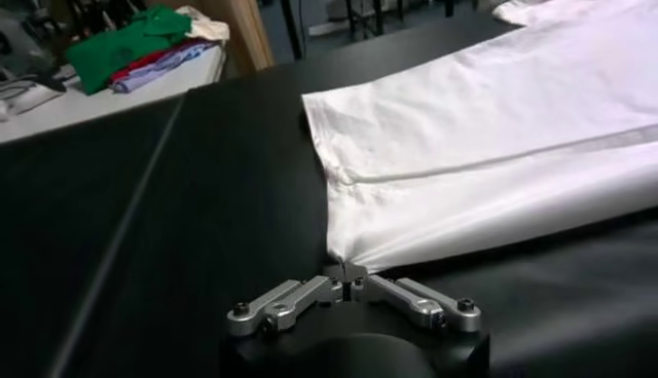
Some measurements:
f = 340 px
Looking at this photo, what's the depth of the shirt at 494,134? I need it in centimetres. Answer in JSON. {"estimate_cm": 32.6}
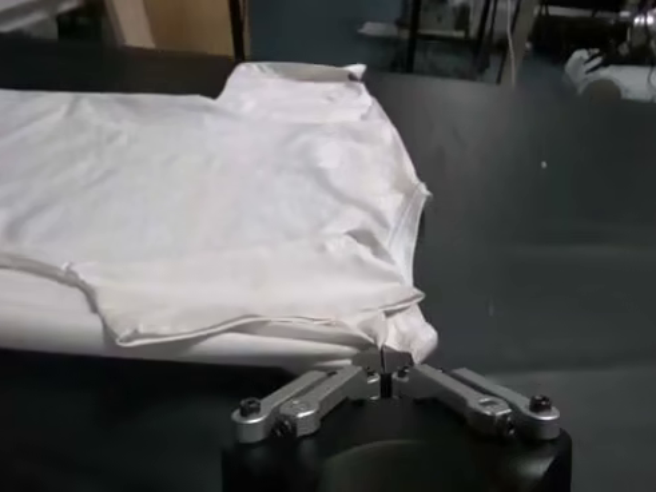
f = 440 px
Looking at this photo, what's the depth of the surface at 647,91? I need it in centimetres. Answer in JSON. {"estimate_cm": 219.7}
